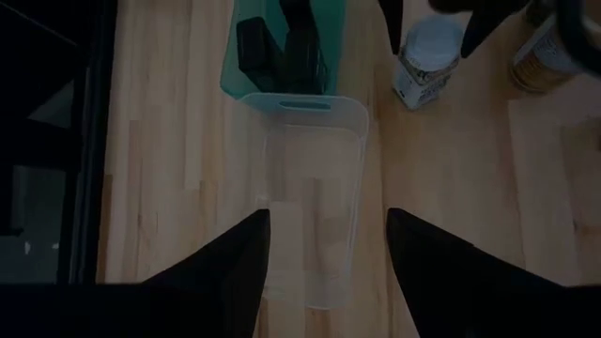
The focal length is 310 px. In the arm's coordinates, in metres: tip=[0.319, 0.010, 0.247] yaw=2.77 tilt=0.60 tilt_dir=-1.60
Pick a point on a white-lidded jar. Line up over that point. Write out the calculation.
White-lidded jar: at (428, 57)
Going straight down, the gripper lands at: (361, 234)
Gap right in the image ~ 0.067 m
Gap up in the image ~ 0.143 m
Image right, in the arm's axes = (cos(yaw), sin(yaw)) = (cos(2.77), sin(2.77)) = (-0.932, 0.363)
Image up, in the arm's axes = (-sin(yaw), cos(yaw)) = (-0.363, -0.932)
Move = gap right * image right + gap up * image up = 0.067 * (-0.932, 0.363) + 0.143 * (-0.363, -0.932) = (-0.114, -0.109) m
Goal = tip + move = (0.319, 0.010) + (-0.114, -0.109) = (0.205, -0.099) m
Distance to move = sqrt((-0.114)**2 + (-0.109)**2) = 0.158 m
Lined up already (within 0.02 m)? 0.158 >= 0.02, so no
